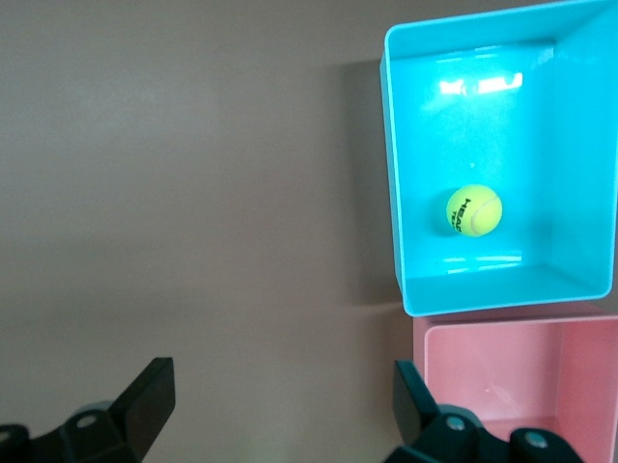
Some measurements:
Comparing the tennis ball with the pink bin @ (533,366), the nearer to the camera is the tennis ball.
The blue bin @ (500,98) has a depth from the camera of 48 centimeters.
The tennis ball is approximately 6 centimeters in width.
